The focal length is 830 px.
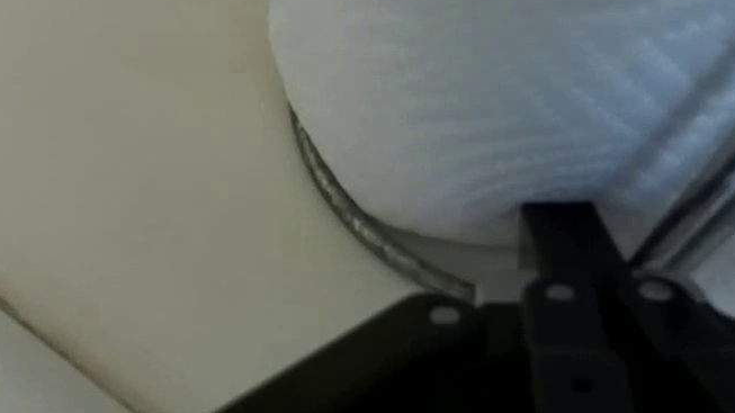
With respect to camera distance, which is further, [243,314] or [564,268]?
[243,314]

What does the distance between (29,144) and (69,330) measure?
0.047 m

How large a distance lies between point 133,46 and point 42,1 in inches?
1.08

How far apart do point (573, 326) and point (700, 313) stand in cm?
2.2

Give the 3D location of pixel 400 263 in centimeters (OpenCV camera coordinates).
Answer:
(0.7, 1.3, 18.4)

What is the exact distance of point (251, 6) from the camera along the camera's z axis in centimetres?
21.6

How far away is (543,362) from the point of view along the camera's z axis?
0.101 meters

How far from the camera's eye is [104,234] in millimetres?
186

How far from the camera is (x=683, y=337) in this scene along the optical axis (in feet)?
0.376

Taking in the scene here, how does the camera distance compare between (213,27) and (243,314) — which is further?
(213,27)

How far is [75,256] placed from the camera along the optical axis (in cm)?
18.3

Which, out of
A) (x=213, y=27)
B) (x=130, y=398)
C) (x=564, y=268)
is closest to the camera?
(x=564, y=268)

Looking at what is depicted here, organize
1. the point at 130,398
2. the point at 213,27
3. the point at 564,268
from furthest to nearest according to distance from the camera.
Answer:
the point at 213,27 → the point at 130,398 → the point at 564,268

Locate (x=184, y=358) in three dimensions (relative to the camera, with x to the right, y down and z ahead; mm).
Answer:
(-38, 31, 175)

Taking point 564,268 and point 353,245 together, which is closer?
point 564,268

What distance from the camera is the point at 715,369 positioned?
0.099 metres

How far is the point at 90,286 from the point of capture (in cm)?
18.0

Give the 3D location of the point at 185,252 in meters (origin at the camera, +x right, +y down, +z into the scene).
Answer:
(-0.040, 0.010, 0.185)

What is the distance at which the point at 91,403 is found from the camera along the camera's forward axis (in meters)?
0.167

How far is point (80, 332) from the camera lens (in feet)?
0.577

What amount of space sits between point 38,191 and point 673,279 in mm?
137

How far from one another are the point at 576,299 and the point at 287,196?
8.7 centimetres
